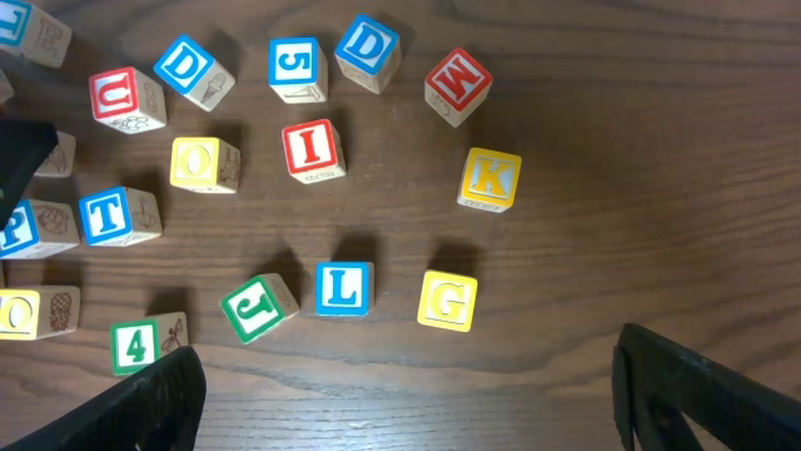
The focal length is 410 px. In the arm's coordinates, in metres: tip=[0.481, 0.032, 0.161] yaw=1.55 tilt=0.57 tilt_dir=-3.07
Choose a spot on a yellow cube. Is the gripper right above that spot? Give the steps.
Yellow cube: pixel (448, 288)
Going straight down, the gripper lands at: (412, 315)
Offset right in the picture ≈ 0.021 m
Offset up in the picture ≈ 0.017 m
Picture right, in the arm's axes = (cos(yaw), sin(yaw)) = (cos(1.55), sin(1.55)) = (0.021, 1.000)
Picture up, in the arm's axes = (-sin(yaw), cos(yaw)) = (-1.000, 0.021)
Move = offset right * picture right + offset up * picture up = 0.021 * (0.021, 1.000) + 0.017 * (-1.000, 0.021) = (-0.017, 0.021) m
New position = tip + move = (0.481, 0.032) + (-0.017, 0.021) = (0.464, 0.053) m
Length of the move = sqrt((-0.017)^2 + 0.021^2) = 0.027 m
Lined up (within 0.02 m)? 0.027 >= 0.02, so no
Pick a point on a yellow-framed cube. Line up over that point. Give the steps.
Yellow-framed cube: pixel (207, 160)
Going straight down, the gripper lands at: (412, 315)
Offset right in the picture ≈ -0.124 m
Offset up in the picture ≈ 0.093 m
Picture right, in the arm's axes = (cos(yaw), sin(yaw)) = (cos(1.55), sin(1.55)) = (0.021, 1.000)
Picture up, in the arm's axes = (-sin(yaw), cos(yaw)) = (-1.000, 0.021)
Move = offset right * picture right + offset up * picture up = -0.124 * (0.021, 1.000) + 0.093 * (-1.000, 0.021) = (-0.096, -0.122) m
New position = tip + move = (0.481, 0.032) + (-0.096, -0.122) = (0.385, -0.090) m
Length of the move = sqrt((-0.096)^2 + (-0.122)^2) = 0.155 m
Lined up before moving (within 0.02 m)? 0.155 >= 0.02, so no
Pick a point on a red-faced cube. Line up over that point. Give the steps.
Red-faced cube: pixel (127, 94)
Going straight down, the gripper lands at: (412, 315)
Offset right in the picture ≈ -0.179 m
Offset up in the picture ≈ 0.137 m
Picture right, in the arm's axes = (cos(yaw), sin(yaw)) = (cos(1.55), sin(1.55)) = (0.021, 1.000)
Picture up, in the arm's axes = (-sin(yaw), cos(yaw)) = (-1.000, 0.021)
Move = offset right * picture right + offset up * picture up = -0.179 * (0.021, 1.000) + 0.137 * (-1.000, 0.021) = (-0.141, -0.176) m
New position = tip + move = (0.481, 0.032) + (-0.141, -0.176) = (0.340, -0.144) m
Length of the move = sqrt((-0.141)^2 + (-0.176)^2) = 0.226 m
Lined up before moving (within 0.02 m)? 0.226 >= 0.02, so no
